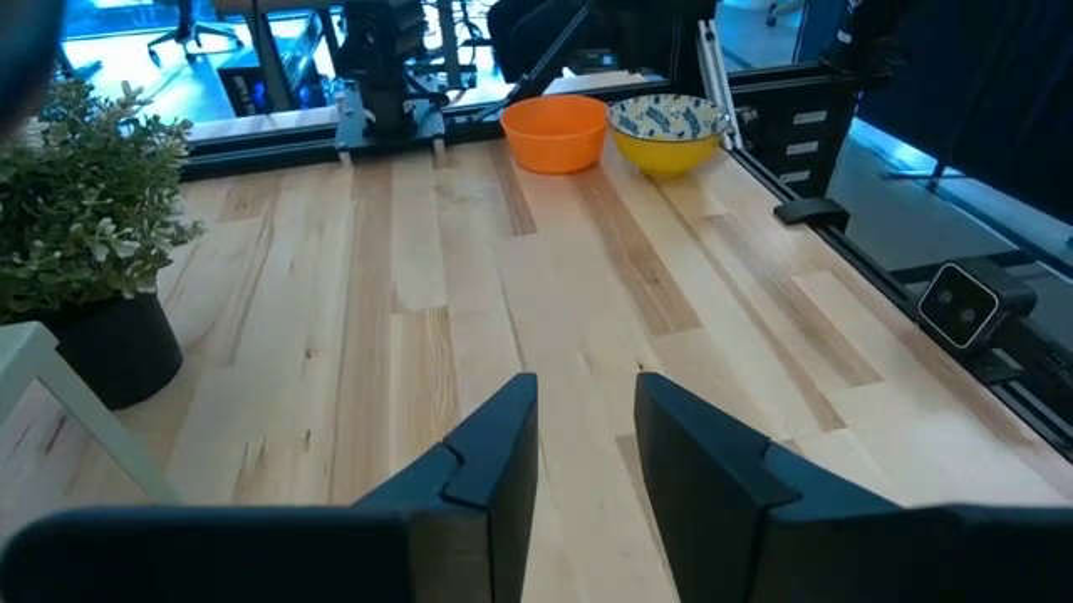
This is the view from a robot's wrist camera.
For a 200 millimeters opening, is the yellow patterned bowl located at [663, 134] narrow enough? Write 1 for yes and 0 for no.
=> 1
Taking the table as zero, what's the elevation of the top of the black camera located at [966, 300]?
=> about 54 millimeters
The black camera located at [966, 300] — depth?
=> about 335 millimeters
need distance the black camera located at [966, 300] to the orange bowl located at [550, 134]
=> about 441 millimeters
